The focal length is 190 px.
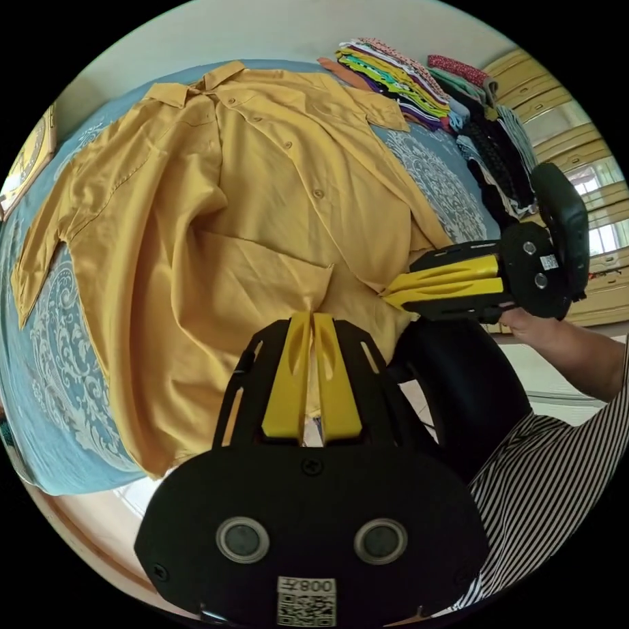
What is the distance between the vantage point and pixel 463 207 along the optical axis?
428 millimetres

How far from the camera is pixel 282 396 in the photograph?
0.072 meters

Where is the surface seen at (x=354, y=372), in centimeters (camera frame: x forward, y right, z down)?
(8.3, 1.8, 2.6)

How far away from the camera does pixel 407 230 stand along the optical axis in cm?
28.8

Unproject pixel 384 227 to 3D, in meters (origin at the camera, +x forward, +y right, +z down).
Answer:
(0.278, 0.111, -0.138)

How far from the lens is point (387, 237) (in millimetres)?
275

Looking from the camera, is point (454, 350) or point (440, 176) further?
point (440, 176)

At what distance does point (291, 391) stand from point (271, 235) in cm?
20.1

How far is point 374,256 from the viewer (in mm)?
263

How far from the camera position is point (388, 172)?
0.996 feet

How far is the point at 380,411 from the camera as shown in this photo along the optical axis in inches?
2.60

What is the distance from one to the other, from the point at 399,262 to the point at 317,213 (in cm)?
14.1

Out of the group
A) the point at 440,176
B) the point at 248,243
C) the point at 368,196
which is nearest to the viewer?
the point at 248,243

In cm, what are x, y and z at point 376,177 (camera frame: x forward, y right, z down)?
(29.4, 11.4, -25.2)

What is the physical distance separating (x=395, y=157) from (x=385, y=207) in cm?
16.1

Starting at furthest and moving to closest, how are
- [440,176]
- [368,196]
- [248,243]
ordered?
[440,176]
[368,196]
[248,243]

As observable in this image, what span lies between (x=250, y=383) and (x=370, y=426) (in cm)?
5.2

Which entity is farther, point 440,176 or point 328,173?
point 440,176

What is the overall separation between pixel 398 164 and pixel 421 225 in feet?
0.502

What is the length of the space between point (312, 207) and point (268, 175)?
8.2 cm

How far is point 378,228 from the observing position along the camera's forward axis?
0.273 meters

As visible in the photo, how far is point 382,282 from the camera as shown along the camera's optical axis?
257 millimetres

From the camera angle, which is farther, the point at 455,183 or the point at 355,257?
the point at 455,183
